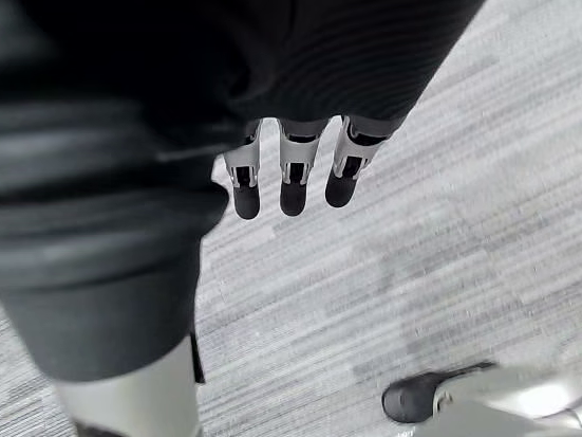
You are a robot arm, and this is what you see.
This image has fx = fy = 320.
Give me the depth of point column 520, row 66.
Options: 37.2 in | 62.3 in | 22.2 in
22.2 in
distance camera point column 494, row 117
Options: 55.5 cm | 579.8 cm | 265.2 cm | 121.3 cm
55.5 cm
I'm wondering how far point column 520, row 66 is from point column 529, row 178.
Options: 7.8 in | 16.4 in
7.8 in
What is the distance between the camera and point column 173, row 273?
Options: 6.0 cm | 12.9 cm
6.0 cm
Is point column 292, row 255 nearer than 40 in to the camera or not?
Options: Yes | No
Yes
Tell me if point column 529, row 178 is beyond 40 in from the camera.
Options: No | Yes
No
